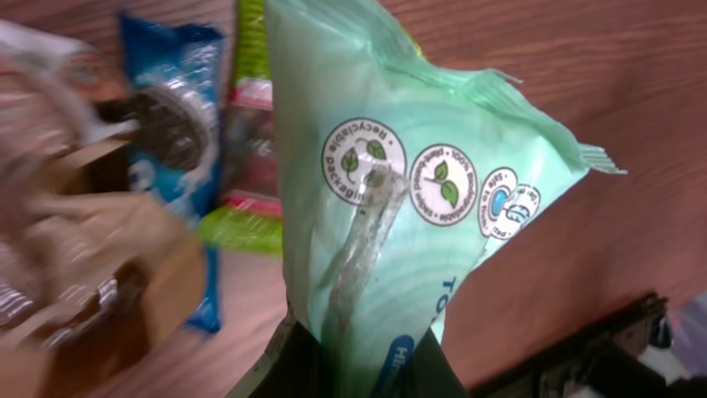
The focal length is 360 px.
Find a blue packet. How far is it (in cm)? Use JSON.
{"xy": [172, 54], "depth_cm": 18.8}
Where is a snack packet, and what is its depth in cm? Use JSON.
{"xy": [425, 161], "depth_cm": 6.9}
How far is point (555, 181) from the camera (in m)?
0.080
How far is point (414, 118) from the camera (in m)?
0.069
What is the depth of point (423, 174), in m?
0.068
